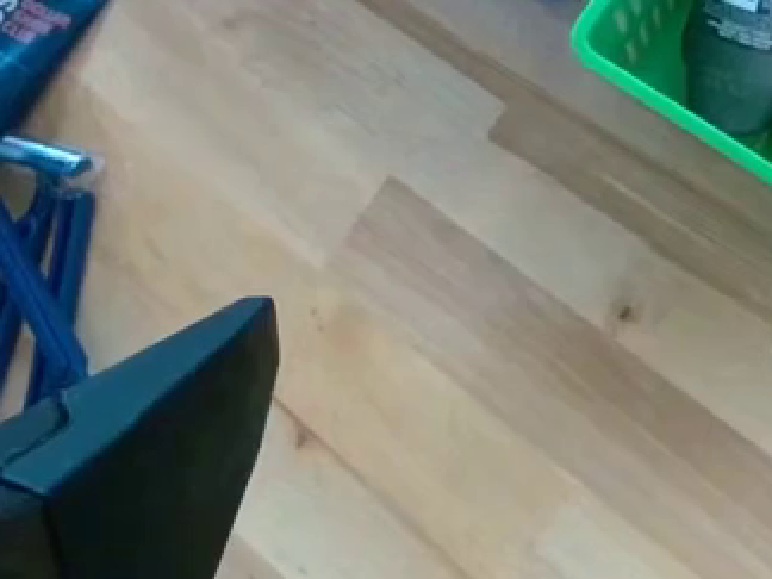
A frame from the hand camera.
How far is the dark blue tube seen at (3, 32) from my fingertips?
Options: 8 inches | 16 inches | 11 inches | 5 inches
11 inches

